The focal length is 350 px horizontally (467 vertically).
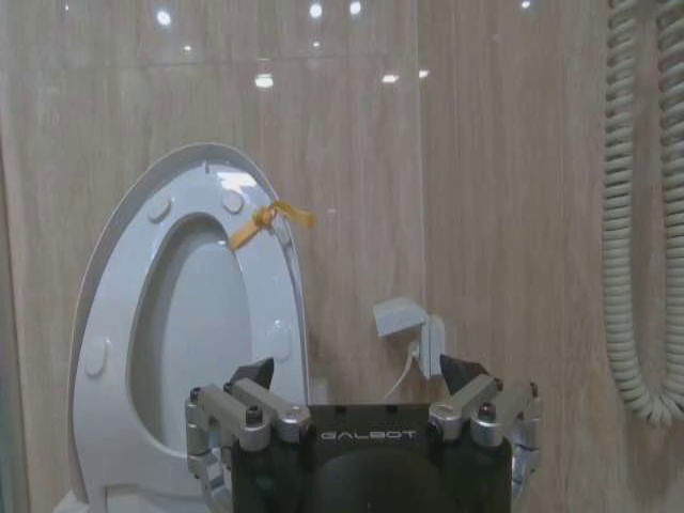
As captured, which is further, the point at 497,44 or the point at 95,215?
the point at 95,215

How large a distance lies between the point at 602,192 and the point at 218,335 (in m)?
0.580

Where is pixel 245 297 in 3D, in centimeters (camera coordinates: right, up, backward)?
(-18.3, -5.0, -62.7)

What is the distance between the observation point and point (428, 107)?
0.854m

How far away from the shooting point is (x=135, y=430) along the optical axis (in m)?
0.539

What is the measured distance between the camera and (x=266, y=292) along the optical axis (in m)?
0.577

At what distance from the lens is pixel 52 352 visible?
0.858 metres

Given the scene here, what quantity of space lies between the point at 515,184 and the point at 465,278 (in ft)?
0.684

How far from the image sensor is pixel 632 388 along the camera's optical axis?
29.5 centimetres

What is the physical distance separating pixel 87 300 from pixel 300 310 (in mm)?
372

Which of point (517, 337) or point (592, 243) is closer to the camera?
point (592, 243)

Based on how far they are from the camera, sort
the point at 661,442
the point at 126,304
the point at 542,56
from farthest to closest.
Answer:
1. the point at 126,304
2. the point at 542,56
3. the point at 661,442

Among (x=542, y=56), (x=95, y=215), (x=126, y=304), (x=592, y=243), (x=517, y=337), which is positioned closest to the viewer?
(x=592, y=243)

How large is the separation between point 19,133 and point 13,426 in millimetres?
552

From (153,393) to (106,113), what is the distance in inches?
23.76

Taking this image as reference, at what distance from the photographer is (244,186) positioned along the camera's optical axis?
630mm

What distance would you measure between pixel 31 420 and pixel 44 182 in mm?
449

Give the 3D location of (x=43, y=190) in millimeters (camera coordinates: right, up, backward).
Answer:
(-769, 134, -867)

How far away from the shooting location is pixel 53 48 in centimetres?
86.6

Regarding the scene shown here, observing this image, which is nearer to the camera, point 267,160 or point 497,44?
point 497,44

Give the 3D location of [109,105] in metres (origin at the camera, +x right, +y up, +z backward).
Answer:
(-0.605, 0.299, -0.874)

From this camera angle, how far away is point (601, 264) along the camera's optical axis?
32.8cm

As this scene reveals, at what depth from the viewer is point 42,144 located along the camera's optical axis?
0.869 m
